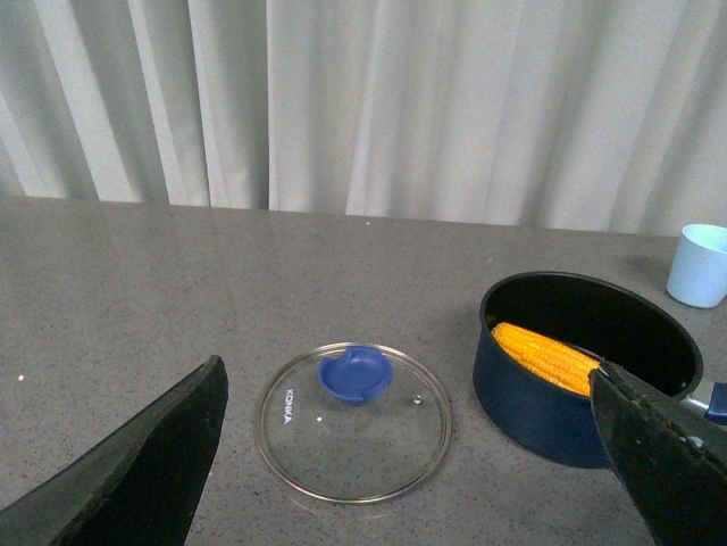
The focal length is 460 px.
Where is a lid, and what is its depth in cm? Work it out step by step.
Location: (354, 425)
Opposite edges: (259, 417), (451, 430)
Size in the image = √((451 - 259)² + (430 - 417)²) = 192 px
Physical size ≈ 16.4 cm
Depth = focal length × physical size / size in the image = 460 × 16.4 / 192 = 39.3 cm
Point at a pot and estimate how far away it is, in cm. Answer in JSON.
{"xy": [594, 315], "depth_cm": 44.2}
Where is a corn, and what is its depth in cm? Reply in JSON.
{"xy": [557, 363], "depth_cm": 36.9}
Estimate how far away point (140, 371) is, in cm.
43.7
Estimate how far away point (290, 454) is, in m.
0.36
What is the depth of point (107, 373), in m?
0.43
